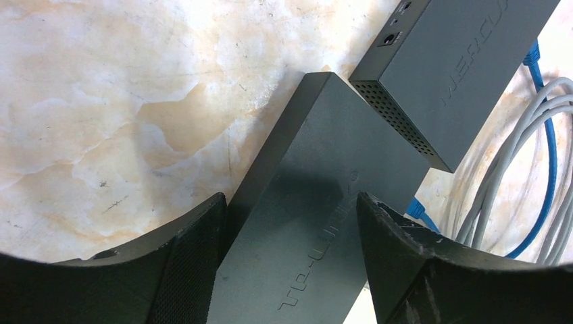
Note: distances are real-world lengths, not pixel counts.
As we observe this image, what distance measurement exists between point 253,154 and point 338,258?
0.08 metres

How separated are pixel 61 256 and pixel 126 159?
0.163 feet

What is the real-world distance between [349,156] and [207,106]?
7.6 centimetres

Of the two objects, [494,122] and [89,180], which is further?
[494,122]

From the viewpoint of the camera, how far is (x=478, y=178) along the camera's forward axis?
0.870 feet

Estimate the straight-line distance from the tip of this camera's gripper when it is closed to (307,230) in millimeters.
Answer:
19

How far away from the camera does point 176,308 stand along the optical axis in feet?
0.28

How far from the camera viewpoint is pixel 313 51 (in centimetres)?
15.8

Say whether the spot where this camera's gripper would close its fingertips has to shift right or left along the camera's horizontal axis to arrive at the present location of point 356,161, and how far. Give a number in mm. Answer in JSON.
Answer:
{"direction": "right", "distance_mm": 35}

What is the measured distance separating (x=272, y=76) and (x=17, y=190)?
118 mm

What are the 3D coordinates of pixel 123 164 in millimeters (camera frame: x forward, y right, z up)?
(128, -74, -1)

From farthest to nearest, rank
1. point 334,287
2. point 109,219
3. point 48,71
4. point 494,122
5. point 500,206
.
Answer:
point 500,206, point 494,122, point 334,287, point 109,219, point 48,71

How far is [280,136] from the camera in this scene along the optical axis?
14.8cm

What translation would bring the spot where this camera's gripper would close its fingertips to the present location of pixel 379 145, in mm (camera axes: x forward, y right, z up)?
(13, 49, 29)

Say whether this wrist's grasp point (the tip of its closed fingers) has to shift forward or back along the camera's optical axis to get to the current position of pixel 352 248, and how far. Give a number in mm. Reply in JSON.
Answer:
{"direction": "forward", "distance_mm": 23}

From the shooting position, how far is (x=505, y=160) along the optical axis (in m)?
0.24

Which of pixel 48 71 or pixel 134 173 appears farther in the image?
pixel 134 173

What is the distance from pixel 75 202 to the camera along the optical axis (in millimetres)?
123

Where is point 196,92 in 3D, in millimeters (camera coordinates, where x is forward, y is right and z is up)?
(135, -44, 33)

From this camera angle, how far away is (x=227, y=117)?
0.475ft

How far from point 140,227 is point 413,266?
0.12 m

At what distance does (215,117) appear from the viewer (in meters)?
0.14

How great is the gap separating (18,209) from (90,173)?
0.03 meters

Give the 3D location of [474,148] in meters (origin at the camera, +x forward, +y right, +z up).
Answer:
(0.251, 0.159, 0.011)

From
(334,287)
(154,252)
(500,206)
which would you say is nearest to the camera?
(154,252)

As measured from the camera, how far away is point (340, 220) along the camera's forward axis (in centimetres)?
16.2

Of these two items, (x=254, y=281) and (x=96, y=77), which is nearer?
(x=96, y=77)
